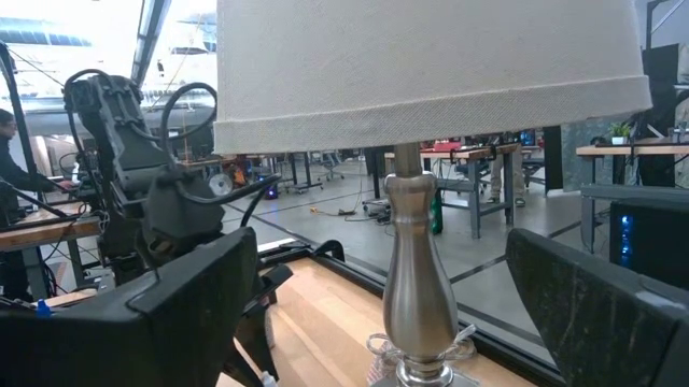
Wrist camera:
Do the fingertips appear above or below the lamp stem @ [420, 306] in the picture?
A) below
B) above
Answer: B
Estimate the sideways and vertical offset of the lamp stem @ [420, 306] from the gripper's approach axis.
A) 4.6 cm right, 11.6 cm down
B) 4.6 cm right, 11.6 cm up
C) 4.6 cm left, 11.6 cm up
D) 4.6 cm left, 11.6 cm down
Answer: A
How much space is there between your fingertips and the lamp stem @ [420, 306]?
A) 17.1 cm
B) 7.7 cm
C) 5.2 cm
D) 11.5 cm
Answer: A
